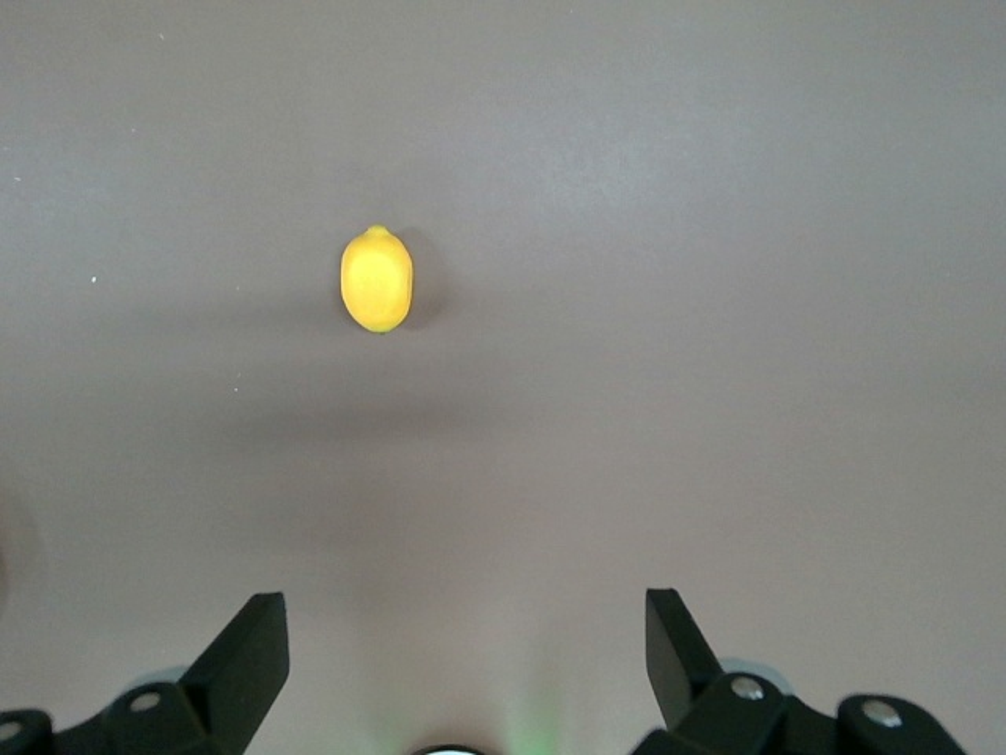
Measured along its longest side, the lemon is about 8.9 cm.
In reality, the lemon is 5.8 cm wide.
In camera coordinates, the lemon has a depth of 50.2 cm.
